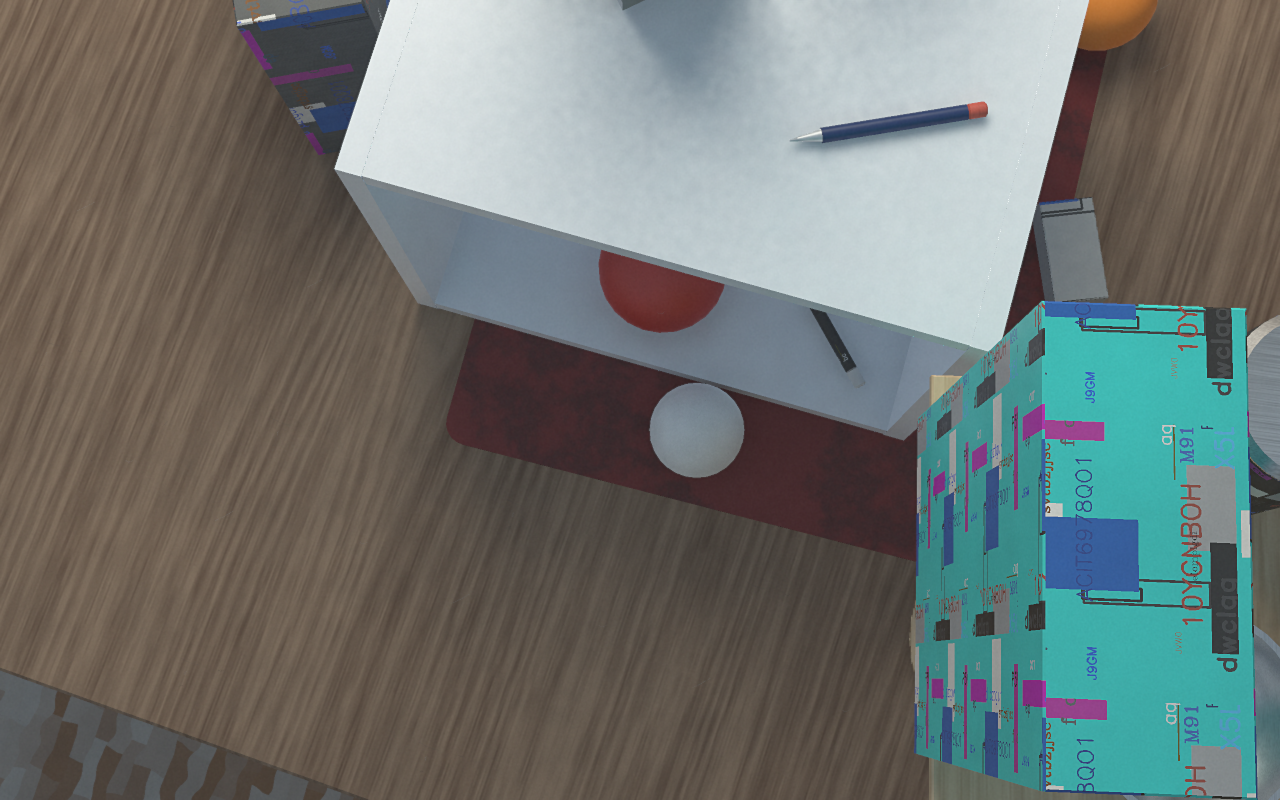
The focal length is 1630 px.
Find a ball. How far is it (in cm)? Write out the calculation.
Location: (696, 430)
Endpoints: (697, 383), (697, 477)
Span in the image = 477 - 383 = 94 px
Actual span ~ 5.7 cm
Depth = focal length * actual span / span in the image = 1630 * 5.7 / 94 = 98.8 cm
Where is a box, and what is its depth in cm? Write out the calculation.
Location: (1069, 251)
Endpoints: (1038, 257), (1100, 247)
Span in the image = sqrt((1100 - 1038)**2 + (257 - 247)**2) = 63 px
Actual span ~ 3.9 cm
Depth = focal length * actual span / span in the image = 1630 * 3.9 / 63 = 100.9 cm
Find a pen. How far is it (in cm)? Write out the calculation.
Location: (896, 123)
Endpoints: (790, 140), (987, 108)
Span in the image = sqrt((987 - 790)**2 + (140 - 108)**2) = 200 px
Actual span ~ 9.4 cm
Depth = focal length * actual span / span in the image = 1630 * 9.4 / 200 = 76.6 cm
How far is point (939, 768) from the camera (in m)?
0.73
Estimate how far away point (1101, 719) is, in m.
0.49
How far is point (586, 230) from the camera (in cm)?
76.3
